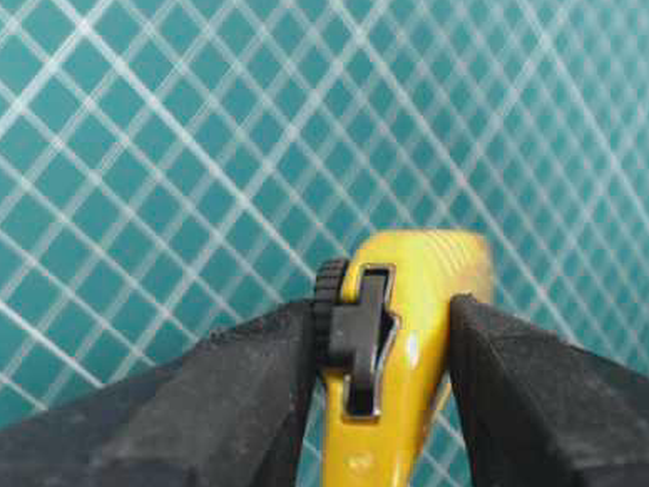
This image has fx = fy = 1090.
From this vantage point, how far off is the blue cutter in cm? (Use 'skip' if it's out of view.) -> skip
Can you tell if the spot at 648,313 is closer to the camera than the cutter? (Use 'skip' if it's out of view.) -> no
